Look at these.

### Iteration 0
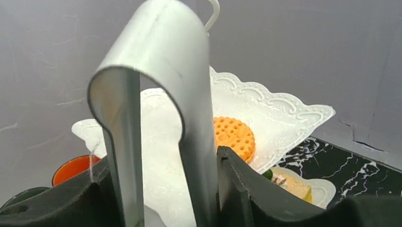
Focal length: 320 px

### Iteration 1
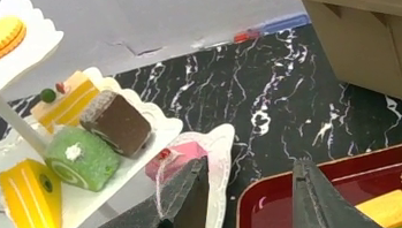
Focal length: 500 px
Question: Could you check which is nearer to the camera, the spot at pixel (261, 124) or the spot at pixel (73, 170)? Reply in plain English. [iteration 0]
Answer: Closer: the spot at pixel (261, 124)

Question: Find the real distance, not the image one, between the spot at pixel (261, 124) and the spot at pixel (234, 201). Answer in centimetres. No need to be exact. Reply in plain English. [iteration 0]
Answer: approx 15 centimeters

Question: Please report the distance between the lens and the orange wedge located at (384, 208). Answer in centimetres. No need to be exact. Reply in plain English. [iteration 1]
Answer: It's 43 centimeters away.

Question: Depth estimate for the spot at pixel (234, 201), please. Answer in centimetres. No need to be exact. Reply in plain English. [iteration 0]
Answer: Somewhere near 9 centimeters.

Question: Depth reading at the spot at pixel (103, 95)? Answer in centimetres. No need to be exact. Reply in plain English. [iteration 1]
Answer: It's 44 centimeters away.

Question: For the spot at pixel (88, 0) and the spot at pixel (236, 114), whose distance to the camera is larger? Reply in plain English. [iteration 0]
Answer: Farther: the spot at pixel (88, 0)

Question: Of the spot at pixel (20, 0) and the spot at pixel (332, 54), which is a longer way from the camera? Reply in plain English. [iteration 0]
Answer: The spot at pixel (332, 54), it's more distant.

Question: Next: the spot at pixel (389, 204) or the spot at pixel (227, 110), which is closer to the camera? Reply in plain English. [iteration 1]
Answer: The spot at pixel (389, 204) is nearer the lens.

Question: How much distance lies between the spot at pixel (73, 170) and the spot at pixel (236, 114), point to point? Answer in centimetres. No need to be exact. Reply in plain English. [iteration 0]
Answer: That's roughly 35 centimeters.

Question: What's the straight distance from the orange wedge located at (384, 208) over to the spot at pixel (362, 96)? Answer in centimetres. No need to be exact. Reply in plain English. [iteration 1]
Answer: 17 centimeters or so.

